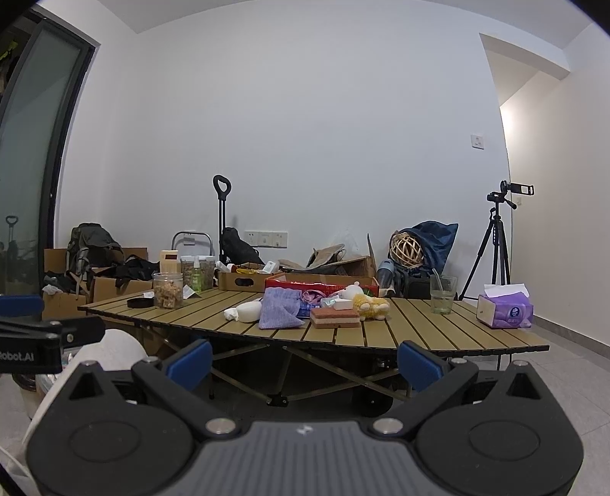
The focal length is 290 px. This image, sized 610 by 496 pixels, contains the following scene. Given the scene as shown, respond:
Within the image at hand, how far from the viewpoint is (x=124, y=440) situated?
4.0 cm

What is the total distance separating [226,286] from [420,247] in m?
0.929

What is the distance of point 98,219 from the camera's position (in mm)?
1785

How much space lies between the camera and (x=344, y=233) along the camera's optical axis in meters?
1.569

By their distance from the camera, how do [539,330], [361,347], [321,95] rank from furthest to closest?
[539,330] > [321,95] > [361,347]

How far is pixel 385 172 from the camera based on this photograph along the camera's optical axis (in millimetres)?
1541

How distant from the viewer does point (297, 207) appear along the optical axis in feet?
5.272

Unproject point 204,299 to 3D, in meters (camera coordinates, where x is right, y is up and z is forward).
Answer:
(-0.307, -0.154, 0.824)

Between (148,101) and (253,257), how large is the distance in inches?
61.41

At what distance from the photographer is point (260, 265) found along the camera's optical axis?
1.338 metres

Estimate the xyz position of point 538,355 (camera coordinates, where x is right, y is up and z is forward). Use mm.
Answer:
(1622, -687, 1361)

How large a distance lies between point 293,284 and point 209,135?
1.348 meters

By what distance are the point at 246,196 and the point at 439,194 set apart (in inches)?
44.25

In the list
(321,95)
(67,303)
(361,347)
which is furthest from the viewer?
(321,95)

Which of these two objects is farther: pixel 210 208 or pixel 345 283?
pixel 210 208

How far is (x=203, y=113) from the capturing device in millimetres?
1688

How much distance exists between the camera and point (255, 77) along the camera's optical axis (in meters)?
1.646

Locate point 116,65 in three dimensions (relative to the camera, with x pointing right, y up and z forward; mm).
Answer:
(-1640, 1663, 1701)

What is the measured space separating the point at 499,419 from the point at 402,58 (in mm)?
2066

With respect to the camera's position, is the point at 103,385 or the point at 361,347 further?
the point at 361,347

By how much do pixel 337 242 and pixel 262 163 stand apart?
641 mm

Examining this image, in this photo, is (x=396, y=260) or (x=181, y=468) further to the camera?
(x=396, y=260)

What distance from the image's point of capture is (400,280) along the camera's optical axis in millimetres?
992
